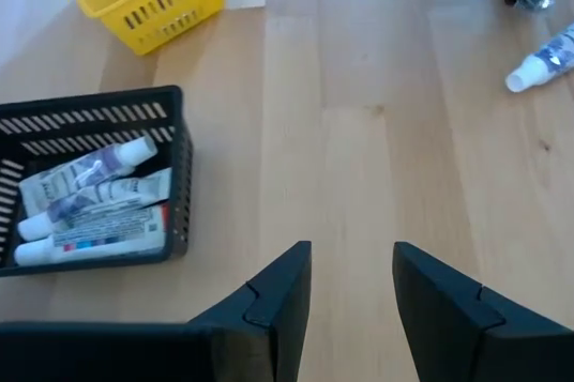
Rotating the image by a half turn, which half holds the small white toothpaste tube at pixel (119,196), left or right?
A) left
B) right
B) right
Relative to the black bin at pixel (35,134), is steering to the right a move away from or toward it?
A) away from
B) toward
A) away from
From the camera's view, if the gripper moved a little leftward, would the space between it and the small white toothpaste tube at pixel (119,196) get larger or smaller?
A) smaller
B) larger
A) smaller
